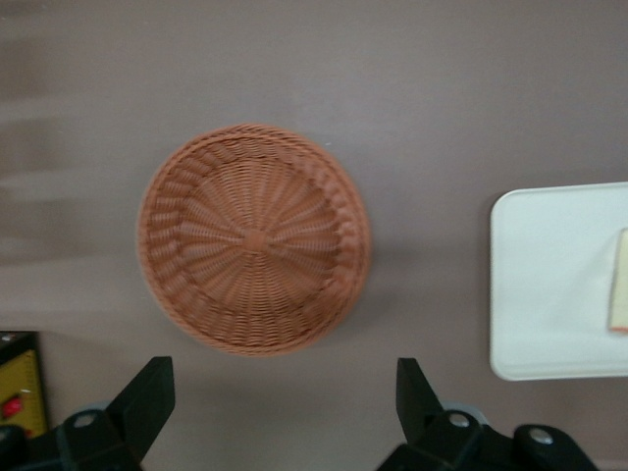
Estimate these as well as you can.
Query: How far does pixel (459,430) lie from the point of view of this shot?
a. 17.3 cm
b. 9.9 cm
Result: b.
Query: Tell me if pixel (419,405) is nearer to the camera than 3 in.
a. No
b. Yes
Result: a.
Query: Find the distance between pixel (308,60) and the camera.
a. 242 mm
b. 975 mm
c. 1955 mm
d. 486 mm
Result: d.
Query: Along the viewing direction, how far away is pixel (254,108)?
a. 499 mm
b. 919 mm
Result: a.
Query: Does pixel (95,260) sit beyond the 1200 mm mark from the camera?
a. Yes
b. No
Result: b.
